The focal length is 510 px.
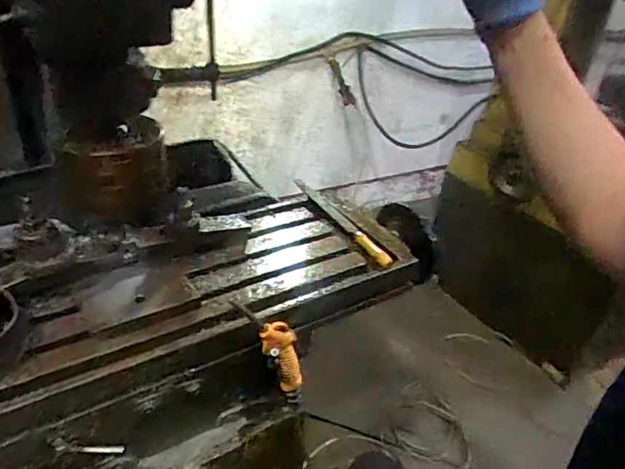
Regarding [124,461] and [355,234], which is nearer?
[124,461]

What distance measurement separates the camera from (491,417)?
5.215ft

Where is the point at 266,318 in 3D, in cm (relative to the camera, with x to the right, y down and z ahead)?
(-5.8, 10.6, 64.3)

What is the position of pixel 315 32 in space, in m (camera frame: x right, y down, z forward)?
(0.010, -0.769, 1.941)

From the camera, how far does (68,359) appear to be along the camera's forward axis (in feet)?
1.857

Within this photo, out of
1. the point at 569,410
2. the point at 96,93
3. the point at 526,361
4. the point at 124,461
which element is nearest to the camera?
the point at 96,93

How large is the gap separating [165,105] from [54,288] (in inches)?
52.94

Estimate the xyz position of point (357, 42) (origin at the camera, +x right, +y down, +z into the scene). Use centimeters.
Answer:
(18.5, -79.1, 210.3)

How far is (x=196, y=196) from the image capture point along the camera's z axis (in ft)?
2.754

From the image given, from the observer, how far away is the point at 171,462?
0.654 m

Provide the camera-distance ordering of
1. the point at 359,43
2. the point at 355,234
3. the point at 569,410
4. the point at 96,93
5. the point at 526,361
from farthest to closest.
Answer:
the point at 359,43 → the point at 526,361 → the point at 569,410 → the point at 355,234 → the point at 96,93

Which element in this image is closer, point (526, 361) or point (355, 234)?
point (355, 234)

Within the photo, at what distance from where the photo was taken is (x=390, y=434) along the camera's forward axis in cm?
153.1

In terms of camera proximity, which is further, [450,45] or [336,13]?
[450,45]

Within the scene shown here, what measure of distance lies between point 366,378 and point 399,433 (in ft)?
1.043

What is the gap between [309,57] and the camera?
2023mm

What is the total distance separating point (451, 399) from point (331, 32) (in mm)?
1440

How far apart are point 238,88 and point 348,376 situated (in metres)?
1.152

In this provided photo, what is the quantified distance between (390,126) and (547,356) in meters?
1.240

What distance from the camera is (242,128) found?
207.3 centimetres

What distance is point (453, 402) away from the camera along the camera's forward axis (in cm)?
162.3

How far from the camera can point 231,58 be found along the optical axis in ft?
6.254

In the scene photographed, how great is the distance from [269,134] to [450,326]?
1.070 metres
